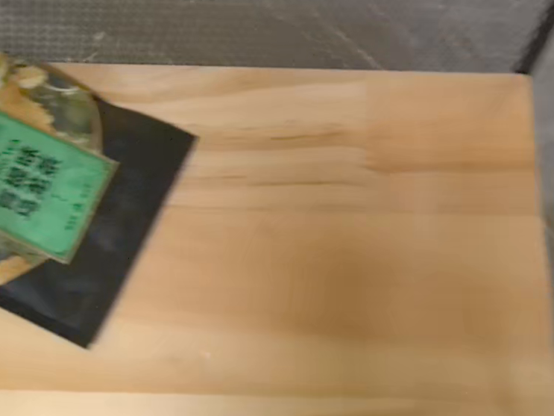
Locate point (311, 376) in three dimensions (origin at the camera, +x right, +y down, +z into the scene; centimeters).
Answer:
(1.2, 5.2, 16.3)

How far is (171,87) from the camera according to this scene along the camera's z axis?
196 millimetres

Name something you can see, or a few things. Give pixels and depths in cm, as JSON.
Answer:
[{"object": "green tea bag", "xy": [13, 173], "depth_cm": 18.4}]

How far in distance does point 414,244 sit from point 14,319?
0.453 feet

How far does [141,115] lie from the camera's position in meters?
0.191

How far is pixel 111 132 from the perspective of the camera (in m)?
0.189

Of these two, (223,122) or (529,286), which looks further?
(223,122)

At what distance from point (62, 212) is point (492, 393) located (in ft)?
0.516

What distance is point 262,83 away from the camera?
0.638ft

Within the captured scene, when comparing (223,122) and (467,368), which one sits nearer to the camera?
(467,368)

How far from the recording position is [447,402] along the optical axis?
15.9 cm

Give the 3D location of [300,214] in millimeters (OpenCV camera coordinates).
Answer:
(9, 3, 178)

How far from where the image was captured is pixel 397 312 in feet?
0.549

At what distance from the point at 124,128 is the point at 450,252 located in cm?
12.5

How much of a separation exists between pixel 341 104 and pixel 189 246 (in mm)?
75

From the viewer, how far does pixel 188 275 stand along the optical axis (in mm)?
174

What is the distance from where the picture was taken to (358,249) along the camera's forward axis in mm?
174

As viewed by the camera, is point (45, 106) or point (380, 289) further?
point (45, 106)
